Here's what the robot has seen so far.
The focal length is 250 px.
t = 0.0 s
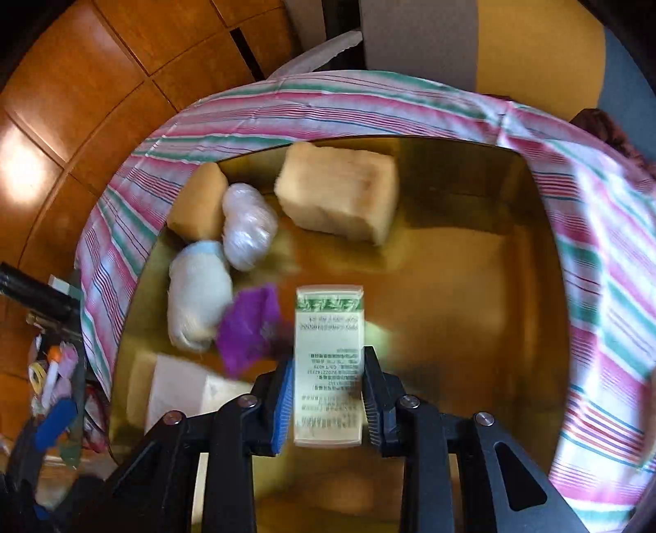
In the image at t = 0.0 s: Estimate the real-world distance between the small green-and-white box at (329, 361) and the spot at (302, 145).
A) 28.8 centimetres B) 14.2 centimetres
B)
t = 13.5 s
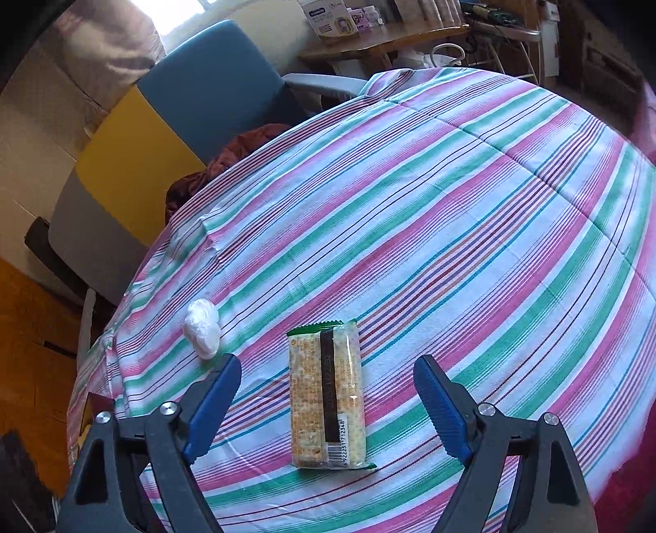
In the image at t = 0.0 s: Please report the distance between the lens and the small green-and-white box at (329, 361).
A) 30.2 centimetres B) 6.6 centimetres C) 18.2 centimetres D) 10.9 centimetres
D)
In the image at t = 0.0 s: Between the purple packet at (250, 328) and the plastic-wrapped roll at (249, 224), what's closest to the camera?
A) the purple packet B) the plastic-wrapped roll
A)
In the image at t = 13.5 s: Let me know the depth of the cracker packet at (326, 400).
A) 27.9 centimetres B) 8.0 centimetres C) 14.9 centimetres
C)
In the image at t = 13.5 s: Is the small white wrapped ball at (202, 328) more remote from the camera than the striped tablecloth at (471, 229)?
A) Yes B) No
A)
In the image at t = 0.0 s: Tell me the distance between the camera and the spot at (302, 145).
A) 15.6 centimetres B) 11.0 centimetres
A)
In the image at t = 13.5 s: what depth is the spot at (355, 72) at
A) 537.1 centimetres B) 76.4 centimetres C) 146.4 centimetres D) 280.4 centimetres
B)
